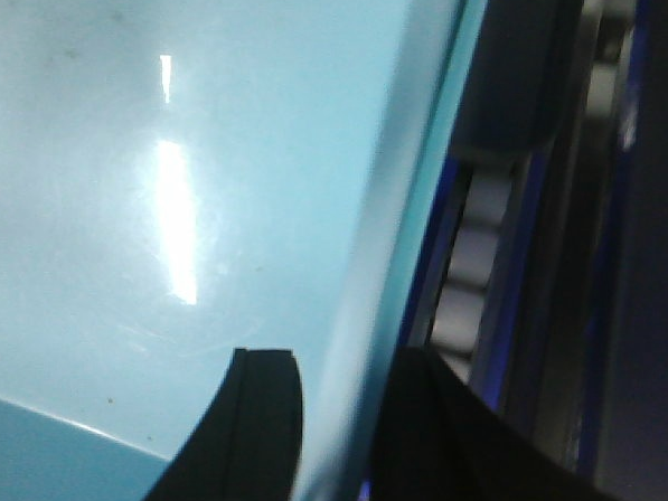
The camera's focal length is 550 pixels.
**Question:** the surface at 53,261 or the surface at 326,454 nearer to camera
**Answer:** surface at 326,454

**Question:** Is the gap between the camera and the surface at 517,209 smaller than 100 mm? Answer yes or no.
**Answer:** No.

**Question:** For the surface at 461,166 and the surface at 406,243, whose distance to the camera is larger?
**Answer:** surface at 461,166

**Question:** How far do you reckon the surface at 326,454 is from the surface at 10,283? [millimetres]
**Answer:** 170

**Question:** Which is nearest the camera out of the surface at 394,386 and the surface at 10,283?
**Answer:** surface at 394,386

**Question:** Give an estimate of the distance between the surface at 53,261 and the surface at 517,209. [millimetres]
**Answer:** 232

**Question:** How far apart are the surface at 461,166 and the surface at 394,386 in real space, point to point? [millimetres]
**Answer:** 249

